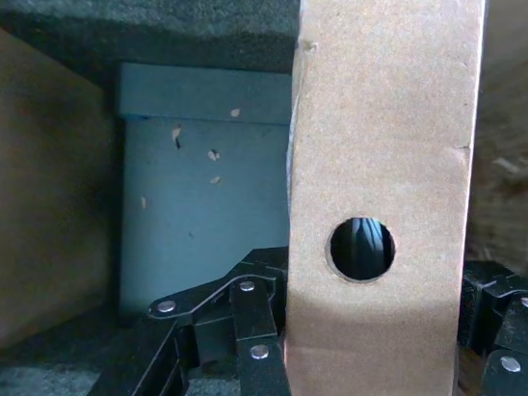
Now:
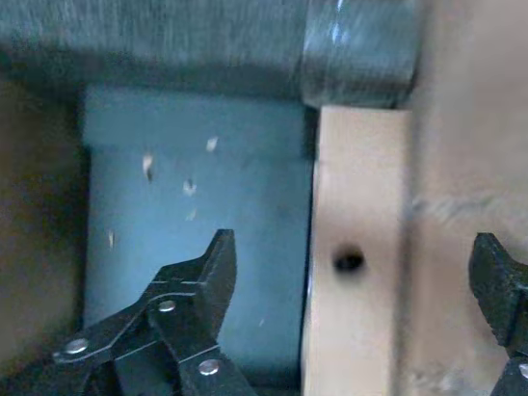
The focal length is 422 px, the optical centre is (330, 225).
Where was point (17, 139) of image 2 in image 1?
[62, 111]
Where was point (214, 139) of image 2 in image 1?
[237, 109]
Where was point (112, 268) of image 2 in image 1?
[145, 228]
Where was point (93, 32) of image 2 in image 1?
[135, 11]
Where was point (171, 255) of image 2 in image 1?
[198, 218]
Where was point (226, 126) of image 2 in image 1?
[247, 98]
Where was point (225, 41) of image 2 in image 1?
[249, 15]
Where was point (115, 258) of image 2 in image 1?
[147, 220]
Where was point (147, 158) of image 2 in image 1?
[176, 128]
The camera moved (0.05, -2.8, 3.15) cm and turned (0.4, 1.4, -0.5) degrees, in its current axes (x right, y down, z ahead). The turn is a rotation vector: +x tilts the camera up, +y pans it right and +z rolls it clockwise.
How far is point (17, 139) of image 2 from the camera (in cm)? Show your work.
Same point in image 1: (62, 111)
Lens distortion: small
With the camera's turn undone = (62, 111) rotated by (-0.4, -1.4, 0.5) degrees = (49, 110)
Parallax in x = 49 - 17 = 32 px
Pixels from centre = 49 - 330 = -281 px
Depth = (focal length * move right - pixels from centre * move ahead) / parallax = (422 * 0.05 - (-281) * 3.15) / 32 = (21.1 - (-885.15)) / 32 = 906.25 / 32 = 28.3 cm
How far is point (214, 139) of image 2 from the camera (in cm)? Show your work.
Same point in image 1: (237, 109)
Lens distortion: small
With the camera's turn undone = (237, 109) rotated by (-0.4, -1.4, 0.5) degrees = (227, 111)
Parallax in y = 111 - 139 = -28 px
Pixels from centre = 111 - 225 = -114 px
Depth = (focal length * move down - pixels from centre * move ahead) / parallax = (422 * (-2.8) - (-114) * 3.15) / (-28) = (-1181.6 - (-359.1)) / (-28) = -822.5 / (-28) = 29.4 cm
